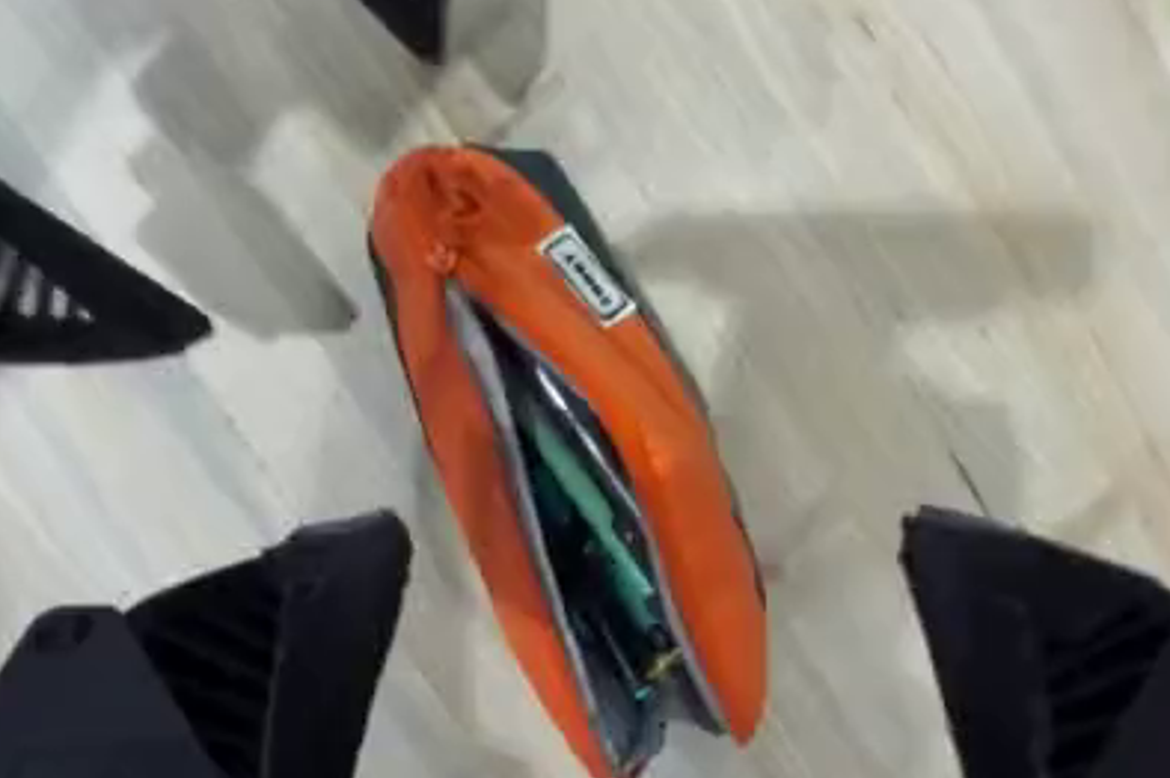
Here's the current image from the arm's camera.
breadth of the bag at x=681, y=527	0.09 metres
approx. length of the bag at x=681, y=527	0.22 metres
